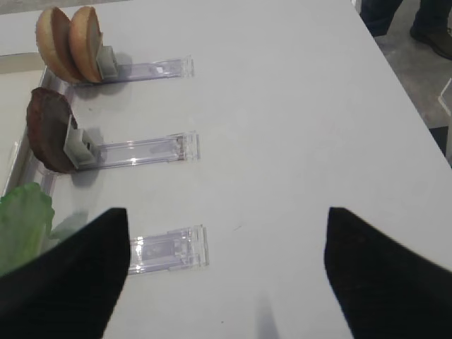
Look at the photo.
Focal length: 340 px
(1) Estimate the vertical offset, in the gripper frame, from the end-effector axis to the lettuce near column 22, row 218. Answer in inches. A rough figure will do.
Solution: down by 3 inches
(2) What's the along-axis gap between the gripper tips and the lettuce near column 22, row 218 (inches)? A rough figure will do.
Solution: 5 inches
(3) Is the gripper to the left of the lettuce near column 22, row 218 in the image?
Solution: no
